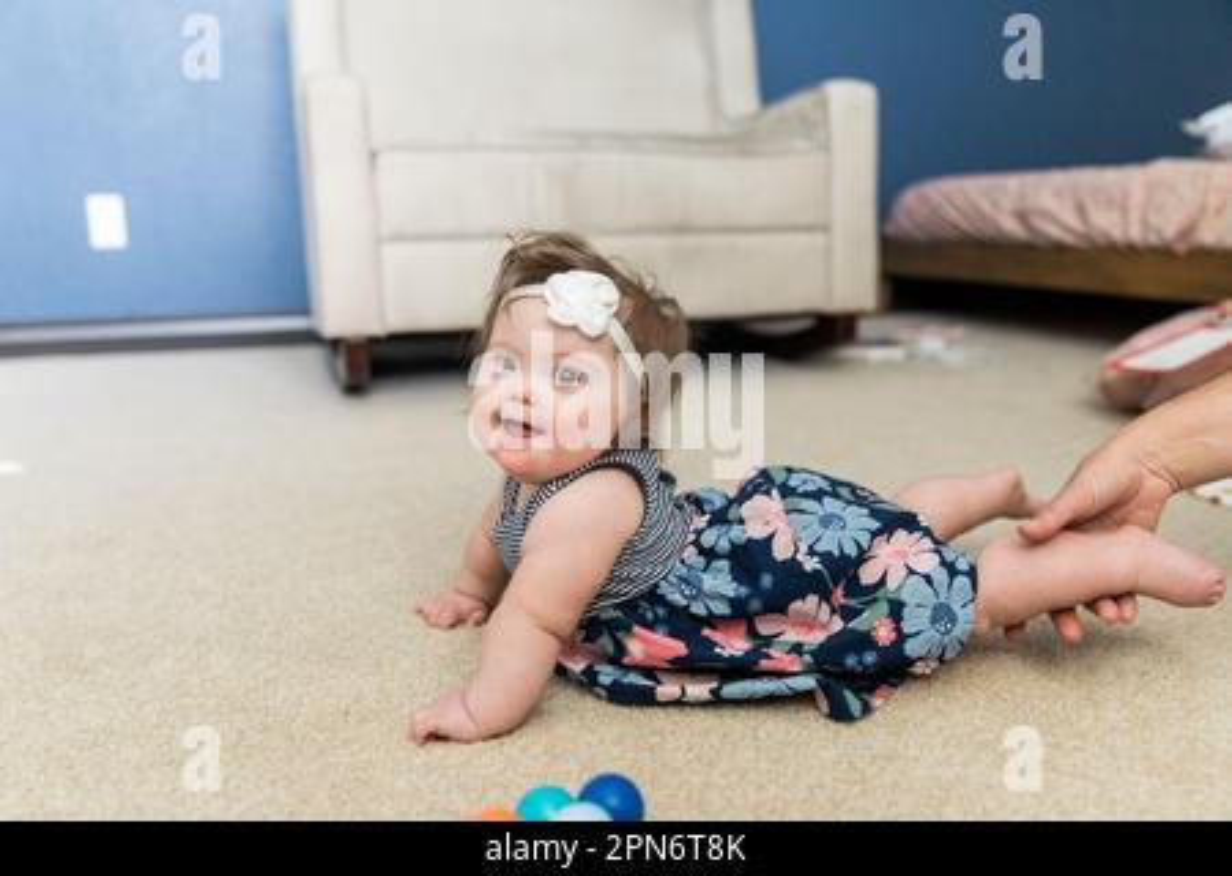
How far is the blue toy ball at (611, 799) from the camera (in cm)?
54.6
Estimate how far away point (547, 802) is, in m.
0.544
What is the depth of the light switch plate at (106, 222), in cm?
241.0
